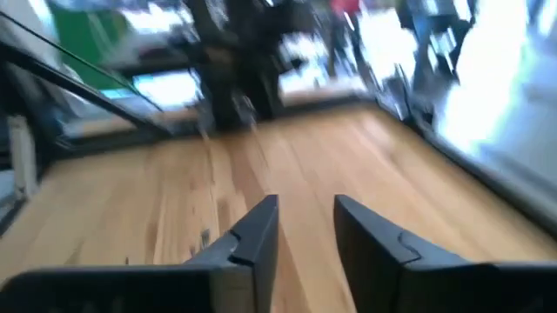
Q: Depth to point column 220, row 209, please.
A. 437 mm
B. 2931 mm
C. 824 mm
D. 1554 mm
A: A
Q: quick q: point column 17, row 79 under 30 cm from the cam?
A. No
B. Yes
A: A
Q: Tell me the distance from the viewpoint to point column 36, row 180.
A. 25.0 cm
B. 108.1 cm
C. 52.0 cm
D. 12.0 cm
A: C
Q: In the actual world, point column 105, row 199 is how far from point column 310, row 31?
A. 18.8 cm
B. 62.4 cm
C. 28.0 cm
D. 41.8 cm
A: D
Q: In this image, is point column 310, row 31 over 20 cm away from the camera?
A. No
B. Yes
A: B
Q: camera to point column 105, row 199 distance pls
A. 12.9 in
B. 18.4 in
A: B
